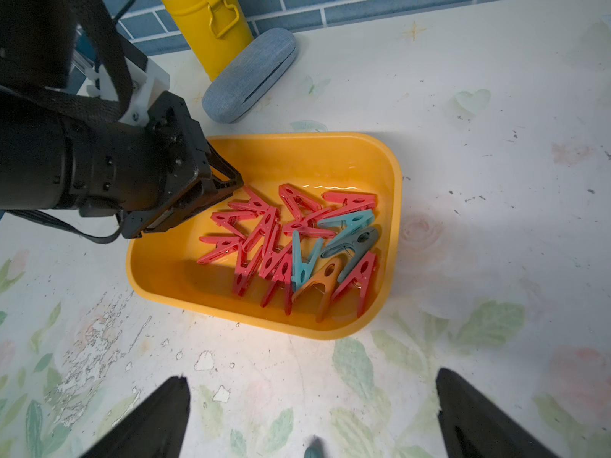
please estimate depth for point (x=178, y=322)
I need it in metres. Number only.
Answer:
0.281
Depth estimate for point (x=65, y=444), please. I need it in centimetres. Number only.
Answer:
26.2
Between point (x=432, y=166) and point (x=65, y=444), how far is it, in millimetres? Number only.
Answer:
471
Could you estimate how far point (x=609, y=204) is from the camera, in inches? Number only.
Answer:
8.6
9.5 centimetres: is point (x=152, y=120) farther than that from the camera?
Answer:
Yep
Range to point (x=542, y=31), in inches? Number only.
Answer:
11.9
